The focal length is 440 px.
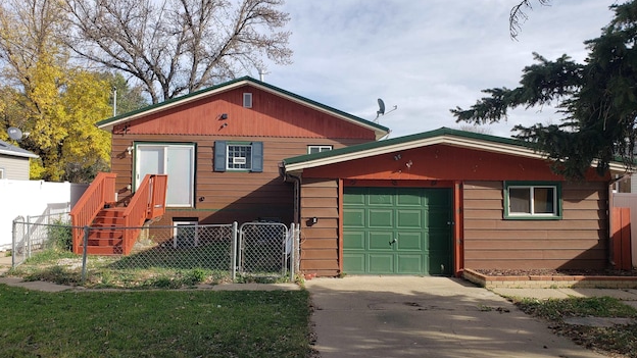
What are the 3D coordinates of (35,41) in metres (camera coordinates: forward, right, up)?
(21.70, -13.82, 6.72)

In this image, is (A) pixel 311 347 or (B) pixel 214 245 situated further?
(B) pixel 214 245

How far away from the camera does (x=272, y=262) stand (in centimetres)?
973

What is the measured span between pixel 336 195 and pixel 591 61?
5.26 m

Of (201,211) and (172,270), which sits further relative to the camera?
(201,211)

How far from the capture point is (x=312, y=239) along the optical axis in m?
8.88

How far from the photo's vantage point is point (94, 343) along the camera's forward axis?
4.74 meters

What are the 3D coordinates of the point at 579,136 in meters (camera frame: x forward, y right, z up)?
(5.03, 2.97, 0.49)

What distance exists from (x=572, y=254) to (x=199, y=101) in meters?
10.7

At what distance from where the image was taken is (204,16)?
2583 cm

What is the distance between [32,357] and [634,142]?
22.8ft

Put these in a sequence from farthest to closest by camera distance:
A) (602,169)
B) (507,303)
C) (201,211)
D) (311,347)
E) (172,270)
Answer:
(201,211)
(172,270)
(507,303)
(602,169)
(311,347)

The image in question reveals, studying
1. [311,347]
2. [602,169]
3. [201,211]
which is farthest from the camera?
[201,211]

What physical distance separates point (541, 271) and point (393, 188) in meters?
3.38

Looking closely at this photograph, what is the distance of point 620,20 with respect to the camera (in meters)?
4.45

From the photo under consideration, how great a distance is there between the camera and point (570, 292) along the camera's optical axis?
7.69 meters

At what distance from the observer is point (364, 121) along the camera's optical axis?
13.5 m

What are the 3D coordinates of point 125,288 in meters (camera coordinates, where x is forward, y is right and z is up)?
(7.45, -3.25, -1.83)

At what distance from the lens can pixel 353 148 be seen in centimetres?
867

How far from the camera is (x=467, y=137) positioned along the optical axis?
8.68 metres

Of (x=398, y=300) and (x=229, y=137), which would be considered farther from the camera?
(x=229, y=137)

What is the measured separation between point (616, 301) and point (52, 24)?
1015 inches

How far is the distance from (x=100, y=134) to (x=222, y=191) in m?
12.6
